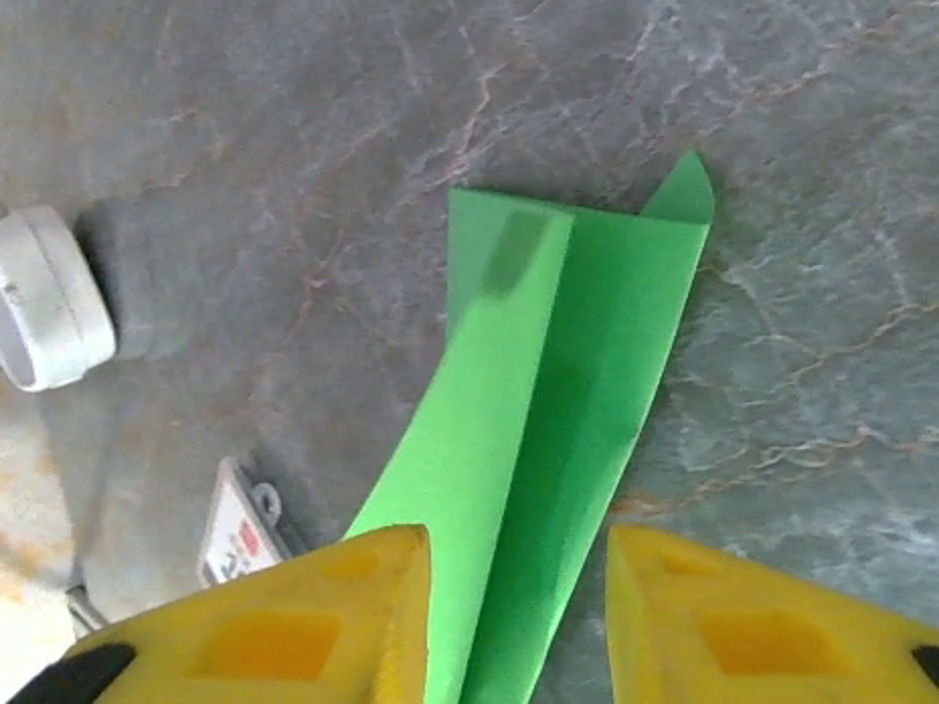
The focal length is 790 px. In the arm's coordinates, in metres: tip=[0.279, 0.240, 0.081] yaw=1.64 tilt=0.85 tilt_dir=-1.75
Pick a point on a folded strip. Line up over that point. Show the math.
Folded strip: at (561, 332)
Where the gripper would land: (796, 403)
Gap right in the picture ≈ -0.050 m
Gap up in the picture ≈ 0.001 m
Picture right, in the arm's axes = (cos(yaw), sin(yaw)) = (cos(1.64), sin(1.64)) = (-0.069, 0.998)
Picture up, in the arm's axes = (-sin(yaw), cos(yaw)) = (-0.998, -0.069)
Move = gap right · picture right + gap up · picture up = -0.050 · (-0.069, 0.998) + 0.001 · (-0.998, -0.069) = (0.002, -0.050) m
Goal = tip + move = (0.279, 0.240) + (0.002, -0.050) = (0.281, 0.190) m
Distance to move = √(0.002² + (-0.050)²) = 0.050 m
Lined up before the move (within 0.02 m)? 0.050 ≥ 0.02, so no
